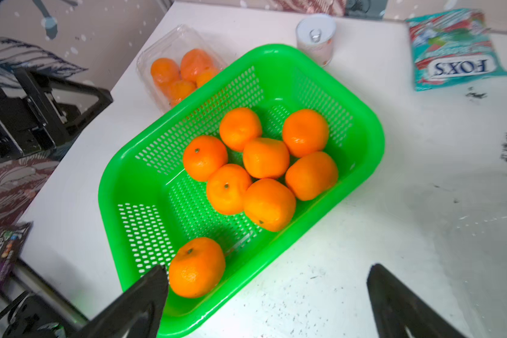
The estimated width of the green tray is 14.6in.
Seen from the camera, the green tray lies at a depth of 12.3in.
